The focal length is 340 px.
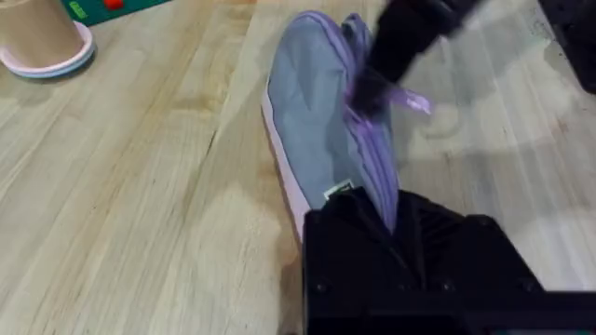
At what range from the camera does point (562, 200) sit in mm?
293

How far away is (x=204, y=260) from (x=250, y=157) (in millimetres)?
94

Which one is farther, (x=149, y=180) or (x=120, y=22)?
(x=120, y=22)

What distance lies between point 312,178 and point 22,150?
0.242 meters

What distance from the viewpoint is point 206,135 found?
0.300 m

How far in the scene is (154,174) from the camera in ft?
0.899

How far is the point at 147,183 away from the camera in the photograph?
269 mm

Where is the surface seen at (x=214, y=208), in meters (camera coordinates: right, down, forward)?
(-0.062, 0.029, 0.262)

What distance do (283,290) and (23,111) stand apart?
0.276 meters

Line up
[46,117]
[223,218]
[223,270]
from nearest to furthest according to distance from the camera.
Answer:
1. [223,270]
2. [223,218]
3. [46,117]

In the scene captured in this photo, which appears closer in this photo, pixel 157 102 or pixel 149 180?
pixel 149 180

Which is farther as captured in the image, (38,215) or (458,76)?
(458,76)

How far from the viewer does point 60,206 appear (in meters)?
0.253

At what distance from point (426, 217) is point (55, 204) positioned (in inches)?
10.18

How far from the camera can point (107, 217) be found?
25.1 cm

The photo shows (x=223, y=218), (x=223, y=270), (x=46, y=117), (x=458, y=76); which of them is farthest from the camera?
(x=458, y=76)

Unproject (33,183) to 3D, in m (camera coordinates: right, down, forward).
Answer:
(-0.201, 0.010, 0.261)

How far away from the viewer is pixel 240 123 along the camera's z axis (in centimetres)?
31.1

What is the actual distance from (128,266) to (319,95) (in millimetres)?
175

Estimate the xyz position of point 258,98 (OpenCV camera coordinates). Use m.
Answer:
(-0.036, -0.071, 0.330)

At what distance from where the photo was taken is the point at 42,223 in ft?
0.802

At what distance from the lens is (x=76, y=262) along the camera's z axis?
23.2 cm

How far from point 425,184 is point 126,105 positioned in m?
0.277
